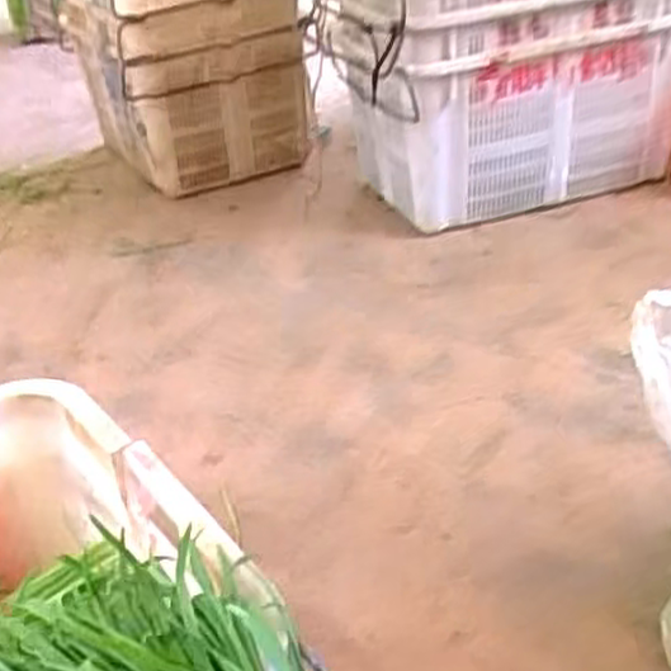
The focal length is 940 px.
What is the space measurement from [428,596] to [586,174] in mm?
1040

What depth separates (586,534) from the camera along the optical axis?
1.12 meters

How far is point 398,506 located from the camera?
3.866 feet

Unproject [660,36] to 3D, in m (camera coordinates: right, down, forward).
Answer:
(0.561, -0.516, 1.698)

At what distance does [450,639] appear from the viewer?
100.2cm

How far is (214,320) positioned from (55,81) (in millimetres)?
1046

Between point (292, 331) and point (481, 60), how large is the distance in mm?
551

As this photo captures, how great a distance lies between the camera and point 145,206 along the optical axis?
1.81 metres

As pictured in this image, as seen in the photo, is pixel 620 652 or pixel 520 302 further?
pixel 520 302

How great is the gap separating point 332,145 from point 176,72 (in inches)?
14.91

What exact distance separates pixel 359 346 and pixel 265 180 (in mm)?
651

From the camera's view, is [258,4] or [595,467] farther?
[258,4]

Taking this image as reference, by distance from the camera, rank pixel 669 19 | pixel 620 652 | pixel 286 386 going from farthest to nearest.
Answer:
pixel 669 19
pixel 286 386
pixel 620 652

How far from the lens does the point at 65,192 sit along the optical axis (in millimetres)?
1945

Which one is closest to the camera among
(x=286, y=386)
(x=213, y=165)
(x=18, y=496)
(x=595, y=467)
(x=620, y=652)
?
(x=18, y=496)

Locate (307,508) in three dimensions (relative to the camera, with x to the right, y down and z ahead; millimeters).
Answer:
(-36, 220, 1181)

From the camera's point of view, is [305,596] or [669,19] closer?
[305,596]

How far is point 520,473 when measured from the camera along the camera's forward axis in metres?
1.21

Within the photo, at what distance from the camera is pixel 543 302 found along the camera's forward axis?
151.3 cm

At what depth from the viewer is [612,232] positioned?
1.66m

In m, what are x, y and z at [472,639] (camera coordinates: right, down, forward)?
(0.148, 0.330, 1.002)

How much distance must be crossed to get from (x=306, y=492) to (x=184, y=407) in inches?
12.03

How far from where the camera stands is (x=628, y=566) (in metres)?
1.06
